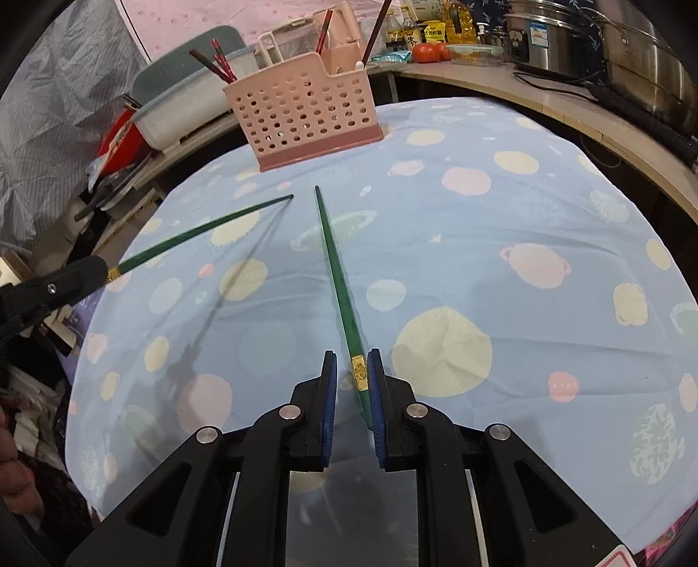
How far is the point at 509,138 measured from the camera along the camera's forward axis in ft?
0.849

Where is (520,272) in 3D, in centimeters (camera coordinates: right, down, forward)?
(10.8, -1.4, 14.9)

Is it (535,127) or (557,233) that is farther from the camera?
(535,127)

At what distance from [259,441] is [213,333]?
143 mm

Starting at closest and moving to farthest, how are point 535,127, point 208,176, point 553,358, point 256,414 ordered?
1. point 553,358
2. point 256,414
3. point 535,127
4. point 208,176

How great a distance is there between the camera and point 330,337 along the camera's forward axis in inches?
6.17

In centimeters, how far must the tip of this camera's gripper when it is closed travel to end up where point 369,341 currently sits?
2.4

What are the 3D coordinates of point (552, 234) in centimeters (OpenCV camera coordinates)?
(15.1, -4.4, 15.9)

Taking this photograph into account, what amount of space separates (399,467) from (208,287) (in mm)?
215

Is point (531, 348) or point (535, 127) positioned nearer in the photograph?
point (531, 348)

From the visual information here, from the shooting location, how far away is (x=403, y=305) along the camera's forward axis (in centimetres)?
15.7

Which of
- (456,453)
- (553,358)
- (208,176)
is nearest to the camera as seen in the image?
(456,453)

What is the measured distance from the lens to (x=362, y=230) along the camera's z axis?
0.208 metres

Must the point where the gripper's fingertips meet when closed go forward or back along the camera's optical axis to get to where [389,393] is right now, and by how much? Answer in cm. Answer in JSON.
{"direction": "back", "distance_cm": 3.9}

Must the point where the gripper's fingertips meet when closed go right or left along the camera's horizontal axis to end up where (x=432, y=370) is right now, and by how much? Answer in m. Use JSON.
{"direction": "right", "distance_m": 0.040}

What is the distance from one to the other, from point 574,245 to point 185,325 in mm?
316

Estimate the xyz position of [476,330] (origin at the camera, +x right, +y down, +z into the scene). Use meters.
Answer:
(0.068, 0.020, 0.135)

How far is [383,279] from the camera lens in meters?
0.173

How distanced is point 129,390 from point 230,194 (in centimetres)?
27.9

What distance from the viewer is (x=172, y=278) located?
24.9 cm

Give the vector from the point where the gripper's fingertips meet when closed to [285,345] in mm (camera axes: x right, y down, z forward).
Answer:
(-41, -5, 32)

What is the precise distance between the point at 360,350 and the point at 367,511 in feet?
0.279

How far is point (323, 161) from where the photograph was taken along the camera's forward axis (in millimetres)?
314

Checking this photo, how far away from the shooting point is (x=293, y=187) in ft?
0.942

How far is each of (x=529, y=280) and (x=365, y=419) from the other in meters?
0.128

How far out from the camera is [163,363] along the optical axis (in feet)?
0.587

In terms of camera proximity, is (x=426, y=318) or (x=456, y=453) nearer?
(x=456, y=453)
